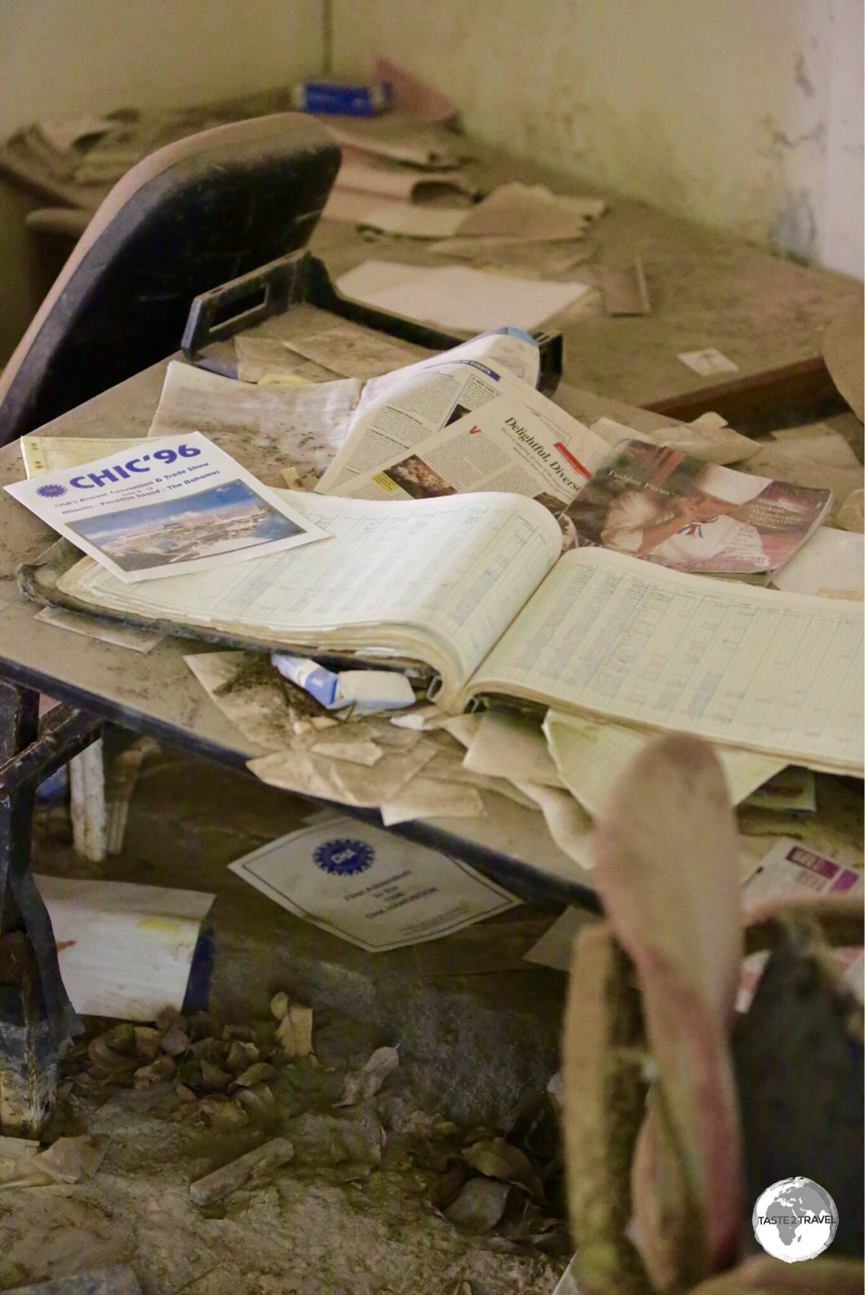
Which of these two is further from the camera: the rubble debris located at column 242, row 1171, the surface at column 498, row 713?
[1] the surface at column 498, row 713
[2] the rubble debris located at column 242, row 1171
2
How far is the newspaper located at column 463, row 438 from where the picture was taken?
[1] 3.69 metres
[2] 1.98 metres
[3] 6.91 metres
2
Distance, the surface at column 498, row 713 to the rubble debris located at column 242, row 1171?
[1] 0.28 metres
[2] 0.18 metres
[3] 0.68 metres
[4] 0.44 metres
3
Now find how far the magazine cover located at column 694, row 513 is from the newspaper located at column 463, row 438.
[1] 0.52 metres
[2] 0.25 metres
2
